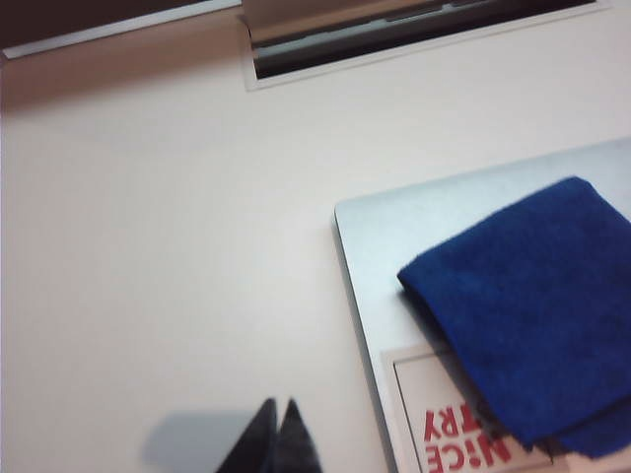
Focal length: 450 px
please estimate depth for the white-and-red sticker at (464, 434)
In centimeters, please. I'd say 27.5 cm.
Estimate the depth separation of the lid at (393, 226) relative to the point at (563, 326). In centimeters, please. About 7.5 cm further away.
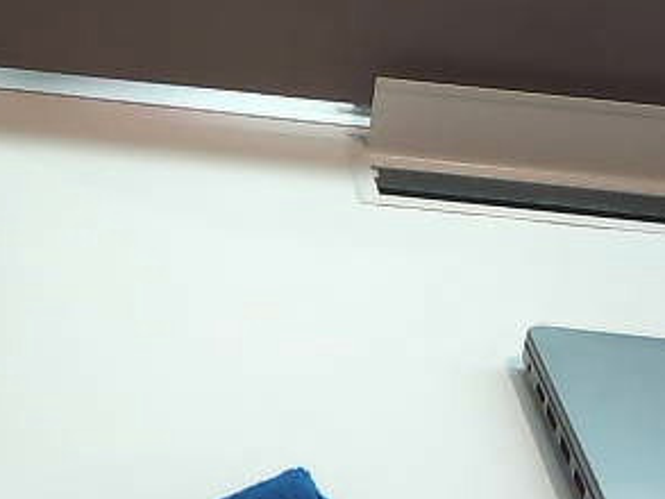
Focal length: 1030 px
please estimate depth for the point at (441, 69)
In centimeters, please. I'd say 79.2 cm.
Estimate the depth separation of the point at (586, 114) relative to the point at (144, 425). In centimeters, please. About 34.7 cm further away.
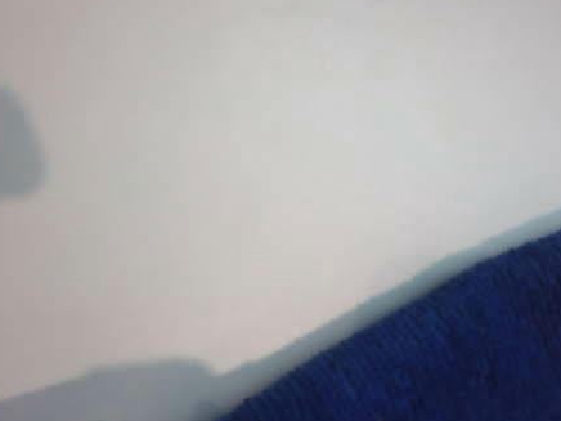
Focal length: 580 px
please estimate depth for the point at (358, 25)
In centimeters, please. I'd say 15.2 cm.
